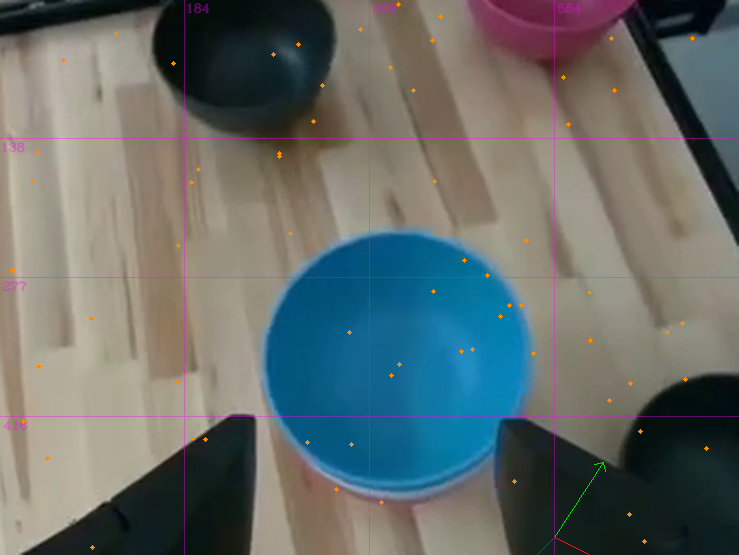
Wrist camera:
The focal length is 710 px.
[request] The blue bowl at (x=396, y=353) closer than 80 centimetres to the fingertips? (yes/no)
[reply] yes
